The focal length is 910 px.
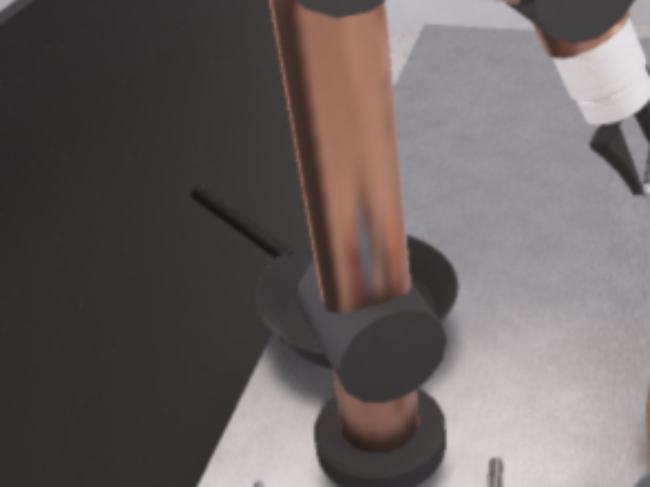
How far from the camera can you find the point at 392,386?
0.803 metres

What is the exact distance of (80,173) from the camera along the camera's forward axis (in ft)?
3.938

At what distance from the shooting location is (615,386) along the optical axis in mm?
962

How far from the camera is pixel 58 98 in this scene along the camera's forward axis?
1.147m

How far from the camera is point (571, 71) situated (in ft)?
2.554

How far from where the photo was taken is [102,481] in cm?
129.5
